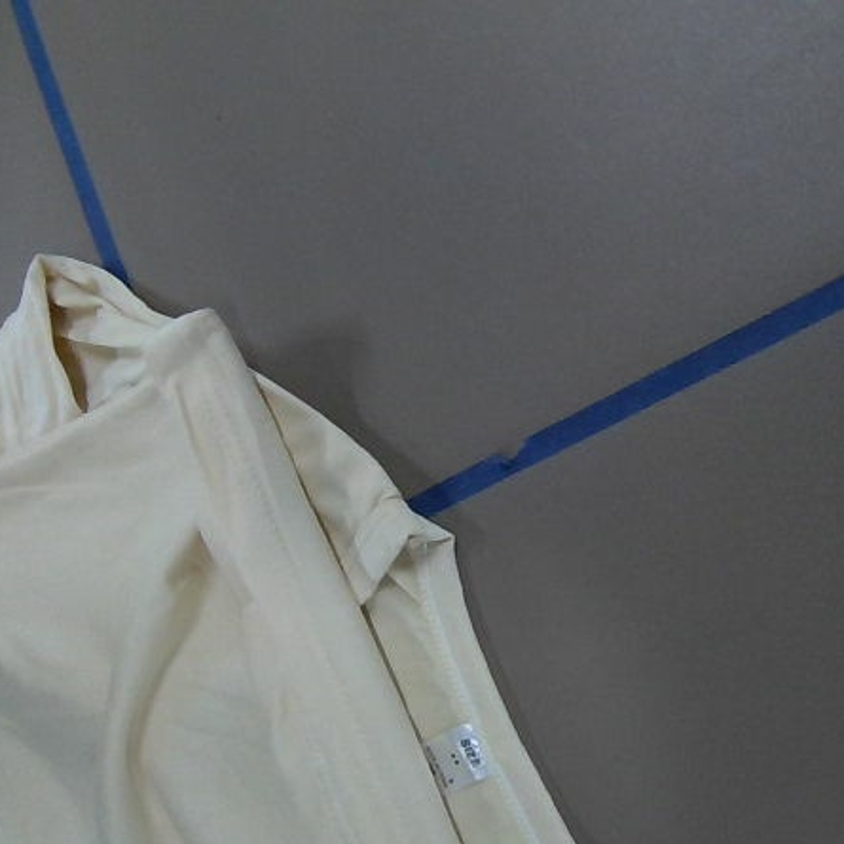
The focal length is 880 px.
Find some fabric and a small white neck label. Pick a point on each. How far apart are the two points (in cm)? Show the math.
Fabric: at (209, 643), depth ≈ 35.6 cm
Small white neck label: at (458, 753), depth ≈ 32.1 cm
Offset across the image ≈ 11.0 cm
Depth offset = 35.6 - 32.1 = 3.5 cm
Straight-line distance = sqrt(offset across the image^2 + depth offset^2) = sqrt(11.0^2 + 3.5^2) = 11.5 cm
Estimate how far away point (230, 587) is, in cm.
35.3
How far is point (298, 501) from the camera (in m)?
0.345
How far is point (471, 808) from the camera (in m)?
0.318
